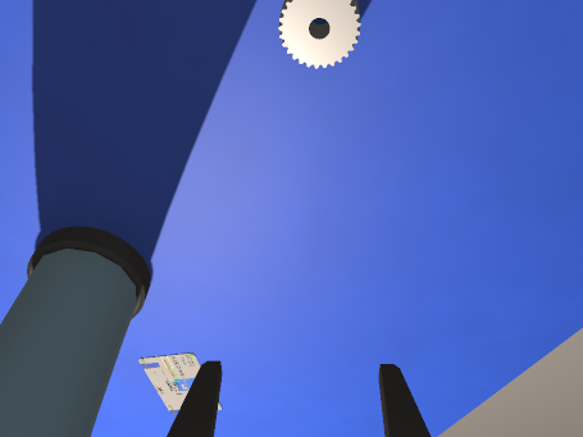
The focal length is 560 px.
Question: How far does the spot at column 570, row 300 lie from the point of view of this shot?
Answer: 431 millimetres

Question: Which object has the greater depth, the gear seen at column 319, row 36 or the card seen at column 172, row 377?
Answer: The card

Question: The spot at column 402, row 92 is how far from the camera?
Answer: 339 millimetres

